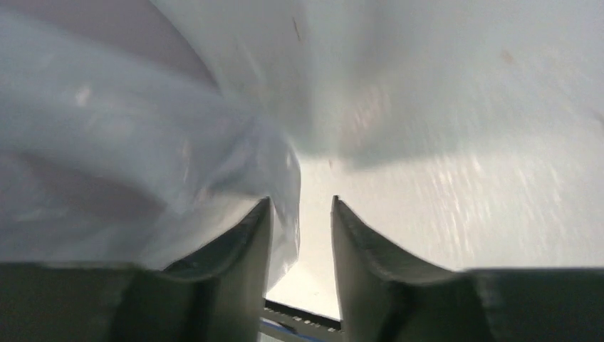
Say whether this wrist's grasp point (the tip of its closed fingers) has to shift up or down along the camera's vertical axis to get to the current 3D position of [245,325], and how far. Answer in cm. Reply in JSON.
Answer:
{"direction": "down", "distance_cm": 2.4}

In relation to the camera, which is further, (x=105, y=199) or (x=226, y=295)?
(x=105, y=199)

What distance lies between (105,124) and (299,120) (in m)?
0.099

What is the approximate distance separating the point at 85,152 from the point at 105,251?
6.8 centimetres

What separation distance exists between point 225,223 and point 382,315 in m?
0.135

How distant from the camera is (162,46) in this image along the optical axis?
13.6cm

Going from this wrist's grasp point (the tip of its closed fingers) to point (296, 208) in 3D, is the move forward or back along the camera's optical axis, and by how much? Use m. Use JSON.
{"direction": "forward", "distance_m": 0.045}

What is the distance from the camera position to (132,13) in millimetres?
129

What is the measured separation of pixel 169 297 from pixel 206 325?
0.053 feet

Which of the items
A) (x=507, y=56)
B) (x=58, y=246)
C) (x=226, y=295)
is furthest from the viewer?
(x=58, y=246)

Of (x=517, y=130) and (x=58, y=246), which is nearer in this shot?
(x=517, y=130)

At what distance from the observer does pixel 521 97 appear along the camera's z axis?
0.096 m

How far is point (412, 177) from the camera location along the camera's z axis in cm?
13.8

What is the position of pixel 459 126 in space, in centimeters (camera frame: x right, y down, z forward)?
(5.7, -1.6, 11.1)

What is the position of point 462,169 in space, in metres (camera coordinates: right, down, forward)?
(0.064, -0.001, 0.124)

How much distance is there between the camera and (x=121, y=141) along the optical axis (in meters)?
0.159

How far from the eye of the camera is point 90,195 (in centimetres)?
17.7

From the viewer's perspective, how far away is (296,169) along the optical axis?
0.547ft

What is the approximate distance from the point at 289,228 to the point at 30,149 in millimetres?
151

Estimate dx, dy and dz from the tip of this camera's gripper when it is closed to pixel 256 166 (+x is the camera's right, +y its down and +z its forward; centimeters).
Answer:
(-2.4, -1.9, 1.3)

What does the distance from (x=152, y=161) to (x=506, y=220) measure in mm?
174

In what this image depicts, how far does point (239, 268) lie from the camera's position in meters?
0.075

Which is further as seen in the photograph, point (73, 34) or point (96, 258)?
point (96, 258)

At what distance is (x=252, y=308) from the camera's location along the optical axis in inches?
3.64

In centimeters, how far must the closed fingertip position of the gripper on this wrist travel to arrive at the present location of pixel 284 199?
3.3

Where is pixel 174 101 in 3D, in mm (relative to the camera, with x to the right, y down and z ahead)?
(-63, -34, 149)

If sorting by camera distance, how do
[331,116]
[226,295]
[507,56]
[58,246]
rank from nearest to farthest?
[226,295] → [507,56] → [331,116] → [58,246]
